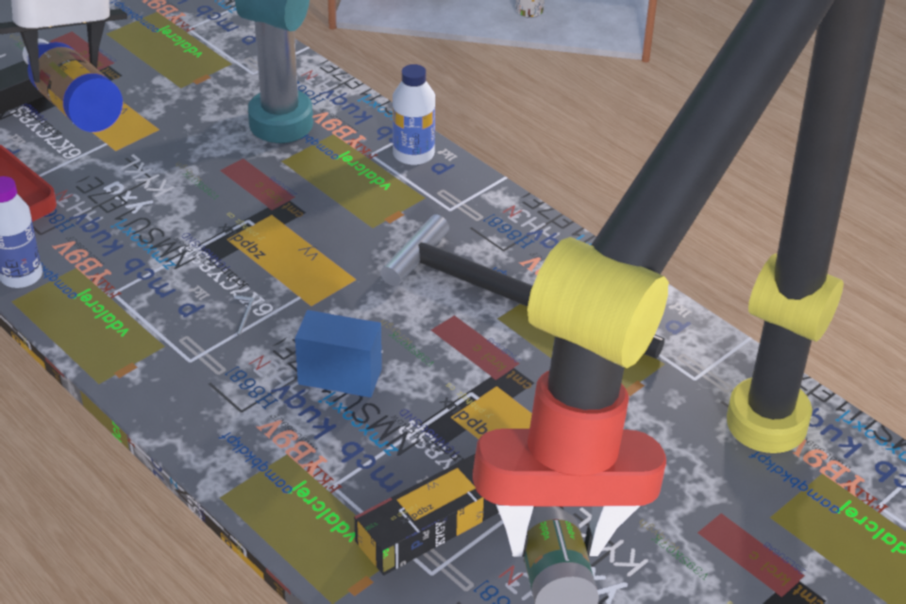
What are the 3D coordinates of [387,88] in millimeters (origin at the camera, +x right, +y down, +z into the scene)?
(-140, -458, 3323)

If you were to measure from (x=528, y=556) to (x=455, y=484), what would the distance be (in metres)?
0.402

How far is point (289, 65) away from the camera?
1926mm

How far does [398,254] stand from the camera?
178.9 centimetres

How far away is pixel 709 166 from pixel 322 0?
2.645 meters

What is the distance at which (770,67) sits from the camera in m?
1.074

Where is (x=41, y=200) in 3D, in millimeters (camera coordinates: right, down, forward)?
(-500, -123, 1884)

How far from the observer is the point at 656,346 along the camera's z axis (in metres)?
1.690

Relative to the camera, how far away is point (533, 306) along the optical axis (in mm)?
1012

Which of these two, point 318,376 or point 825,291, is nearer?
point 825,291

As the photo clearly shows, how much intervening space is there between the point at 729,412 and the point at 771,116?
69.63 inches

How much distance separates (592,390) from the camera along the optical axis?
40.55 inches

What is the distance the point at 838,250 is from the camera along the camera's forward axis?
295.9cm

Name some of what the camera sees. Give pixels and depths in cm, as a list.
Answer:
- bottle (413, 117): 190.6 cm

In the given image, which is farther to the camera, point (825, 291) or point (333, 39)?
point (333, 39)

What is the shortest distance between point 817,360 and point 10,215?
154.2cm

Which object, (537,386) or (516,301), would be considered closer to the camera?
(537,386)

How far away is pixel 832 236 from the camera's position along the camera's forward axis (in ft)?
4.691
